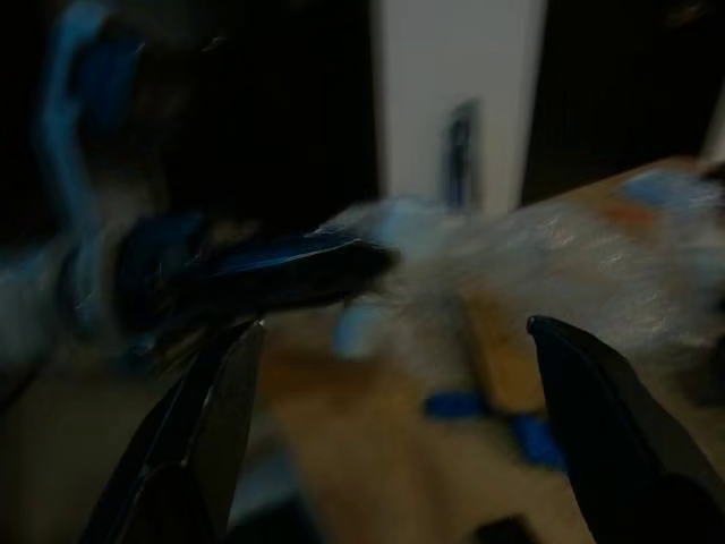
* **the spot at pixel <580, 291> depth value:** 0.280 metres.
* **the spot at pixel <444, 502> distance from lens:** 0.232 metres.
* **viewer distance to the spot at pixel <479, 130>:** 0.911 metres.
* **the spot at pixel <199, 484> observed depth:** 0.067 metres.
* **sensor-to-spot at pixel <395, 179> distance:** 0.872 metres.
